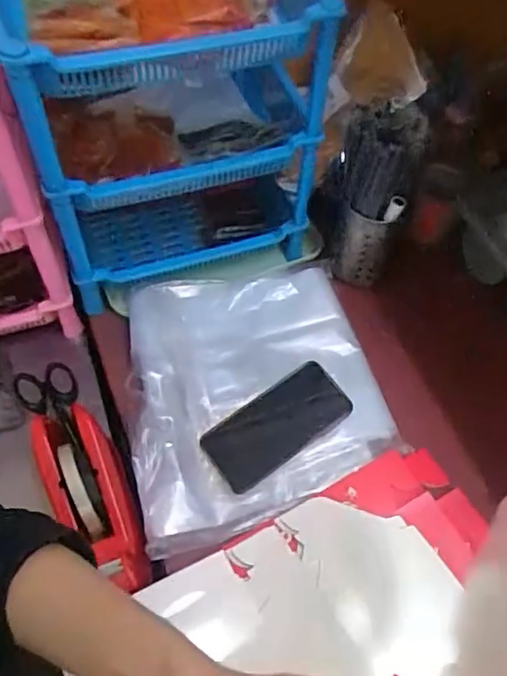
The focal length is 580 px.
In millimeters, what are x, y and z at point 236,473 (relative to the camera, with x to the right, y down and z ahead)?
(-18, 150, 634)

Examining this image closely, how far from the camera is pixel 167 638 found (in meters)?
0.282

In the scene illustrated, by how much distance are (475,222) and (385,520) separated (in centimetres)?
38.2

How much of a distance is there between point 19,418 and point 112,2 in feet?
1.492

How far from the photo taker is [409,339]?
79.7 cm

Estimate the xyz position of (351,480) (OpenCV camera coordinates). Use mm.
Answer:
(109, 159, 633)

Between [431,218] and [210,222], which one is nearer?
[431,218]

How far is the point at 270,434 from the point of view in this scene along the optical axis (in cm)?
65.1

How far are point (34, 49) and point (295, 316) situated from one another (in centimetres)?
39.8

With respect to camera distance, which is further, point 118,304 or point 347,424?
point 118,304

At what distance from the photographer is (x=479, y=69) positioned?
26.73 inches

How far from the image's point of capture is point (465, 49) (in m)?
0.669

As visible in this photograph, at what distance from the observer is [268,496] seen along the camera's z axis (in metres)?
0.628

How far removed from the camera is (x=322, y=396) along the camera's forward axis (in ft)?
2.180

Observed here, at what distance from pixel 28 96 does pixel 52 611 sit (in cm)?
41.1

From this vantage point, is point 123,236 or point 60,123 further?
point 123,236

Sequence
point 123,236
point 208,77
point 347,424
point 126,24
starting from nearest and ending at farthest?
point 126,24 → point 347,424 → point 208,77 → point 123,236

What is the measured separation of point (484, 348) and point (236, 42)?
1.569 ft

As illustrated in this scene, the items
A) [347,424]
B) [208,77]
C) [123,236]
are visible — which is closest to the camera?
[347,424]

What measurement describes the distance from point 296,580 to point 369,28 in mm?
653

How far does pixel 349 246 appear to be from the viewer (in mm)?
757

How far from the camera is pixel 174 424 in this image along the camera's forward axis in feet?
2.153

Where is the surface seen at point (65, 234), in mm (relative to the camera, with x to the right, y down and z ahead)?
(-203, -111, 655)
